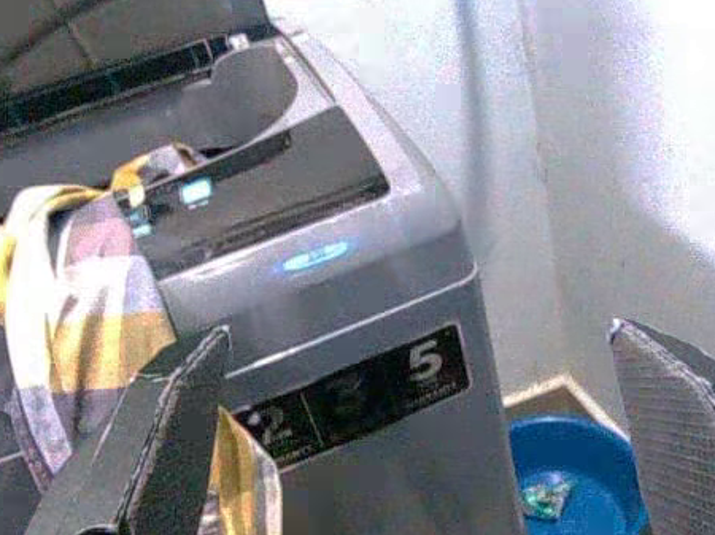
How far away does the small greenish scrap seen at (544, 491) sit from the point where this was shot?
a: 959 mm
b: 1846 mm
c: 3553 mm
a
What's the distance to the point at (194, 405) from the camera position?
a: 91 mm
b: 190 mm
a
Estimate how far from the lens the point at (558, 254) is.
a: 954 mm
b: 491 mm
c: 253 mm
a
For the log: distance between the small greenish scrap seen at (544, 491) and the point at (377, 137)?
a: 775 mm
b: 1471 mm
a
I need to know which of the point at (377, 137) and the point at (629, 127) is farther from the camera.
a: the point at (629, 127)
b: the point at (377, 137)
a
Of the point at (382, 254) and the point at (622, 531), which one is farther from the camera?
a: the point at (622, 531)
b: the point at (382, 254)
a
